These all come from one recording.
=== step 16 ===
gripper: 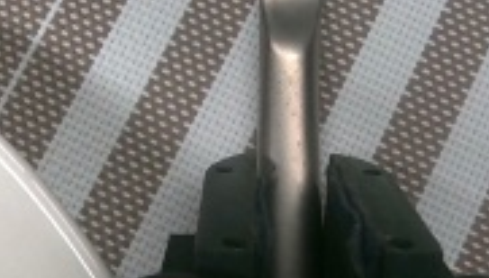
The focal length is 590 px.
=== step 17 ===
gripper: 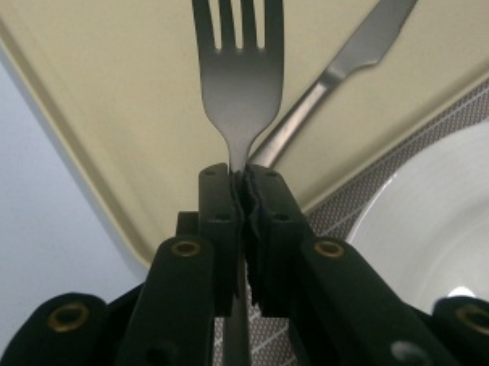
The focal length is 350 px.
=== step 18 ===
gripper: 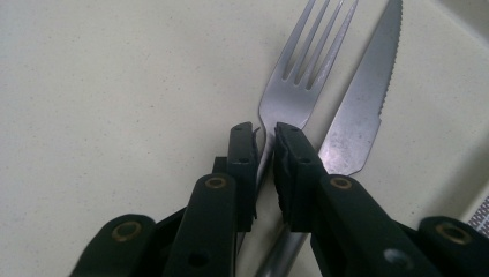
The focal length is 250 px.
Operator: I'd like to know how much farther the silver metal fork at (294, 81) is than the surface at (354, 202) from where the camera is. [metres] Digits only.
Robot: 0.04
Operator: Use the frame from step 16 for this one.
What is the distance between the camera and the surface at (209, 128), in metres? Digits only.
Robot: 0.11
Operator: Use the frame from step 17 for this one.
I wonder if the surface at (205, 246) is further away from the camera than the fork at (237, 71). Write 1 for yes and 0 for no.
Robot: 0
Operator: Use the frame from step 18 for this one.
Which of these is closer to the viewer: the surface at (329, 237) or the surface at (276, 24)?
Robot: surface at (329, 237)
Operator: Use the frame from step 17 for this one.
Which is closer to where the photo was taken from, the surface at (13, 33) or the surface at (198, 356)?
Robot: surface at (198, 356)
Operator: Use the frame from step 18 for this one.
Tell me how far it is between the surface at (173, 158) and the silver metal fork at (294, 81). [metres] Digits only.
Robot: 0.06
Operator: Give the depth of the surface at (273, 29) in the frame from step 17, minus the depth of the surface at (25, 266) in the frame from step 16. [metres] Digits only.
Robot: 0.03
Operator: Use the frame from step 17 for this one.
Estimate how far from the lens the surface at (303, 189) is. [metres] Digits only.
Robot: 0.18
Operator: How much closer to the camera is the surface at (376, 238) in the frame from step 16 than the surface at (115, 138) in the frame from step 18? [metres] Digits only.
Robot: 0.04
